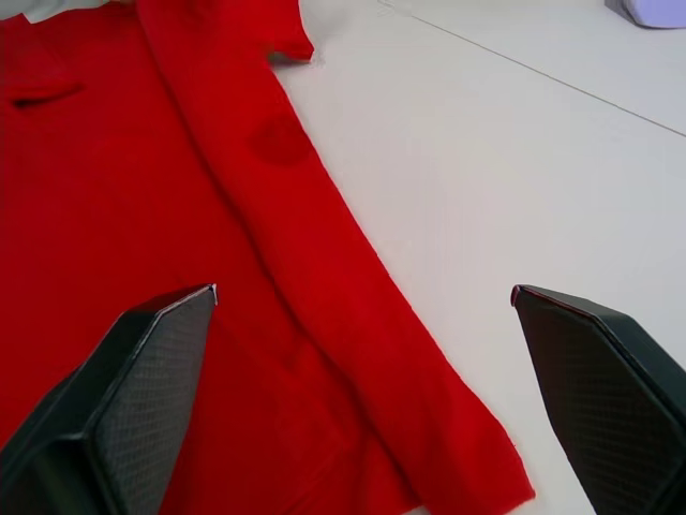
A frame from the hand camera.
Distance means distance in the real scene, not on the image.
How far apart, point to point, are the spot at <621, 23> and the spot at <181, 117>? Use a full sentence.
The spot at <621, 23> and the spot at <181, 117> sit about 38.7 cm from each other.
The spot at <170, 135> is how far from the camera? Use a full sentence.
The camera depth at the spot at <170, 135> is 24.9 cm.
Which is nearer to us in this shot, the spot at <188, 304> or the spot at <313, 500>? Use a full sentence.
Between the spot at <188, 304> and the spot at <313, 500>, the one closer to the camera is the spot at <188, 304>.
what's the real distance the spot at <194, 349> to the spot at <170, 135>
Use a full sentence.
As the crow flies, the spot at <194, 349> to the spot at <170, 135> is 19.9 cm.
